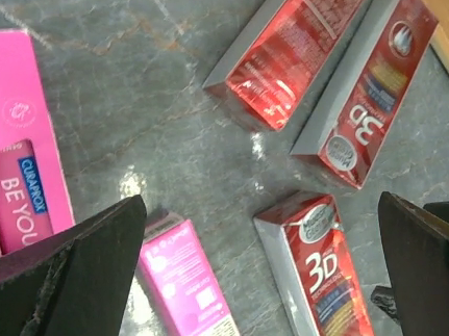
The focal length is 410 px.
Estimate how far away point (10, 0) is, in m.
0.237
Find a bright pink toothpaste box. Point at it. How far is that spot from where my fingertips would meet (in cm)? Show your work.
Where the fingertips would meet: at (261, 205), depth ≈ 14.9 cm
Bright pink toothpaste box: at (181, 282), depth ≈ 26.4 cm
Forward = object depth - fingertip depth = 26.4 - 14.9 = 11.5 cm
Right of the fingertips ≈ -5.3 cm
Down from the fingertips ≈ 6.5 cm
Distance = √(forward² + right² + down²) = √(11.5² + (-5.3)² + 6.5²) = 14.2 cm
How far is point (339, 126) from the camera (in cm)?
33.3
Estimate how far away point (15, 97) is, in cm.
21.0
